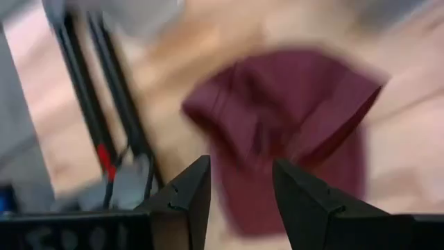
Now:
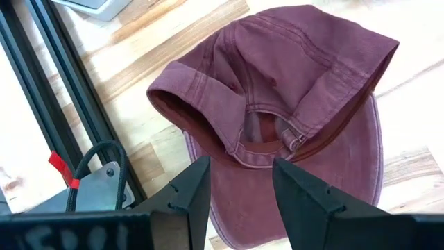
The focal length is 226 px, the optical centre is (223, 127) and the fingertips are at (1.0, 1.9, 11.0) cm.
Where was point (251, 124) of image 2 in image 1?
[261, 137]
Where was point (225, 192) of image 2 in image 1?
[236, 191]
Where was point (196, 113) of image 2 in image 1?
[216, 127]
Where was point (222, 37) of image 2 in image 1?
[241, 67]
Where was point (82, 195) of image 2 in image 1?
[117, 186]
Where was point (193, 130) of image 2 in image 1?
[213, 139]
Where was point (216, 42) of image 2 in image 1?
[236, 69]
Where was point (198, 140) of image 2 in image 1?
[217, 147]
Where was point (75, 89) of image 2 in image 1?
[118, 99]
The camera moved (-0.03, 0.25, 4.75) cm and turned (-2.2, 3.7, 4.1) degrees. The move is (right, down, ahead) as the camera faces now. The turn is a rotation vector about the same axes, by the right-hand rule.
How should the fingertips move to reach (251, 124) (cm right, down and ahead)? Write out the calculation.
Same point in image 1: (261, 137)
Lens distortion: small
Without the rotation = (261, 137) rotated by (2.2, -3.7, -4.1) degrees = (246, 126)
Parallax in x = 246 - 251 = -5 px, too small to triangulate
Estimated depth ≈ 23.0 cm
Right of the camera = (x - centre x) * depth / focal length = (251 - 223) * 23.0 / 226 = 2.8 cm
Down from the camera = (y - centre y) * depth / focal length = (124 - 127) * 23.0 / 226 = -0.3 cm
Offset = (right, down, depth) - fingertips = (2.8, -0.3, 23.0) - (1.0, 1.9, 11.0) = (1.8, -2.2, 12.0) cm
Between the fingers? no
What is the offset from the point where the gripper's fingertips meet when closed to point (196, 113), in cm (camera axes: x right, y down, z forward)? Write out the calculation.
Same point in image 1: (216, 127)
Lens distortion: small
Without the rotation = (216, 127) rotated by (2.2, -3.7, -4.1) degrees = (201, 119)
Parallax in y = 119 - 113 = 6 px, too small to triangulate
Estimated depth ≈ 18.1 cm
Right of the camera = (x - centre x) * depth / focal length = (196 - 223) * 18.1 / 226 = -2.2 cm
Down from the camera = (y - centre y) * depth / focal length = (113 - 127) * 18.1 / 226 = -1.1 cm
Offset = (right, down, depth) - fingertips = (-2.2, -1.1, 18.1) - (1.0, 1.9, 11.0) = (-3.2, -3.0, 7.1) cm
Between the fingers? no
